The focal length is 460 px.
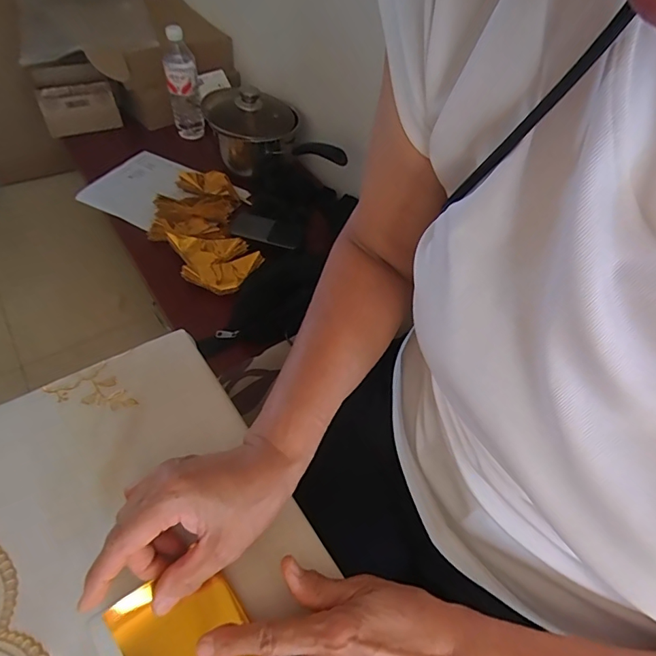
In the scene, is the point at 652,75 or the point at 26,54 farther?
the point at 26,54

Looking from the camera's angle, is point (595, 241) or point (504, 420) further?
point (504, 420)

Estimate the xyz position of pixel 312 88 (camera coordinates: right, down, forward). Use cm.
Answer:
(-3.5, -52.1, 99.5)

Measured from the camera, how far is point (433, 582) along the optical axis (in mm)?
398

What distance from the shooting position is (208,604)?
0.32m

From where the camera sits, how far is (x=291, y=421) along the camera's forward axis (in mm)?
346

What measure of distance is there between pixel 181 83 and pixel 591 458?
40.18 inches

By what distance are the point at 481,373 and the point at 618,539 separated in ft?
0.31

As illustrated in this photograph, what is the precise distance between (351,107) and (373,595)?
39.12 inches

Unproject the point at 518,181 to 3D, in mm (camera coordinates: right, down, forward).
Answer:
(90, -69, 216)

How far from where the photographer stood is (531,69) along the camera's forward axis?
0.633 feet

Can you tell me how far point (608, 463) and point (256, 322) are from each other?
1.880ft

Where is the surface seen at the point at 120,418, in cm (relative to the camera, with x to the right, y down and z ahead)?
(-18.0, 7.8, 39.7)

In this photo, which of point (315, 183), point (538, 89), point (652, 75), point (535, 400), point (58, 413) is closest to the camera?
point (652, 75)

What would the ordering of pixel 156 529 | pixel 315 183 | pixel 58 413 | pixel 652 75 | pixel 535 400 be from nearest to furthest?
1. pixel 652 75
2. pixel 535 400
3. pixel 156 529
4. pixel 58 413
5. pixel 315 183

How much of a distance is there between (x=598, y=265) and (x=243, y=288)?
62.4 cm

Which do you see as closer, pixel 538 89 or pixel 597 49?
pixel 597 49

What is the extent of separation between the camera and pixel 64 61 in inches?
39.69

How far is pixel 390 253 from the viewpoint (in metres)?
0.38

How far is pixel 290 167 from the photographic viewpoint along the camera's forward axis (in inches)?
36.46

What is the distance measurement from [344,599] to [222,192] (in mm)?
766

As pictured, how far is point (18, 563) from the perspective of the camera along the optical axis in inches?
12.81

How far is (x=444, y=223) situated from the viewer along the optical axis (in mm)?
264
